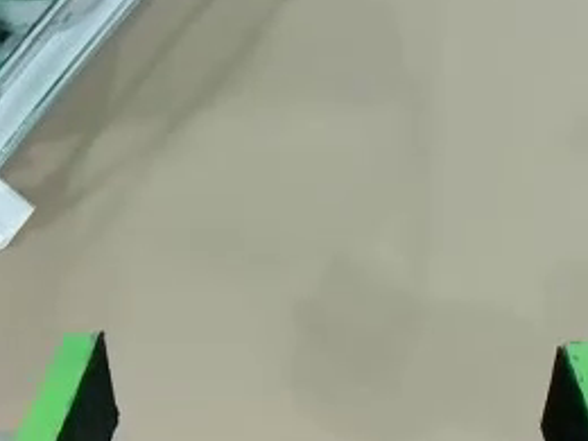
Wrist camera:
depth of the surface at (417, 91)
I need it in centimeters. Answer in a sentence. The surface at (417, 91) sits 27 centimeters from the camera.
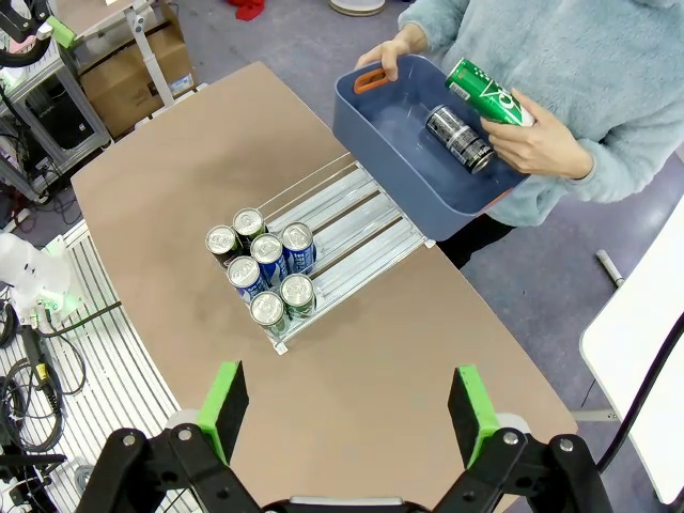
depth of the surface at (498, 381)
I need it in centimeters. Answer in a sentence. The surface at (498, 381) sits 69 centimeters from the camera.
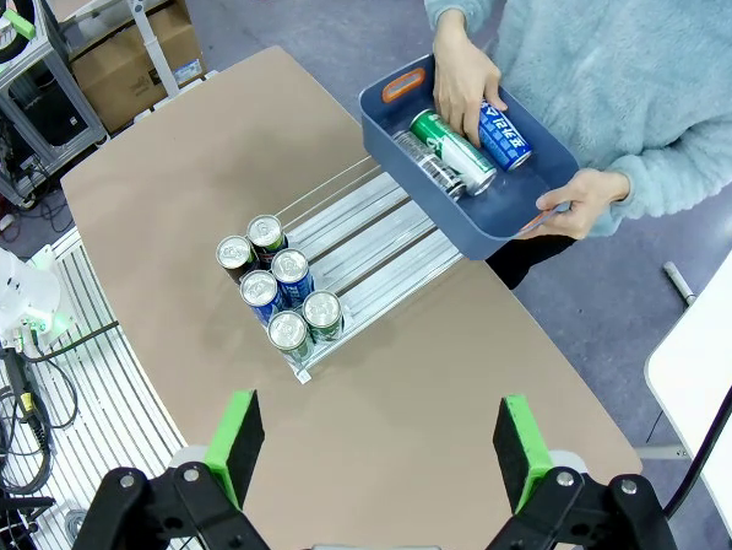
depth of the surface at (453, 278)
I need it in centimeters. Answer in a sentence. The surface at (453, 278) sits 75 centimeters from the camera.
